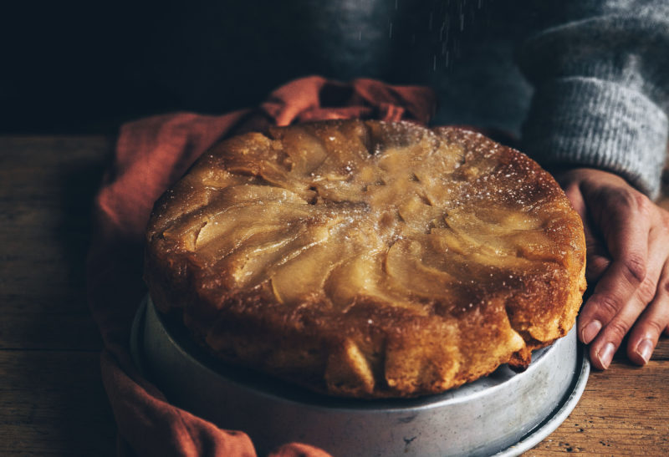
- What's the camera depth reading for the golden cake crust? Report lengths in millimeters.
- 511 millimeters
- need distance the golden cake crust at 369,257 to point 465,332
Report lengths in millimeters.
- 70 millimeters
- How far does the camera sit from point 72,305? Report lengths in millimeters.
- 626 millimeters
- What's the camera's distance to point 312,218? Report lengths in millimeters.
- 538 millimeters
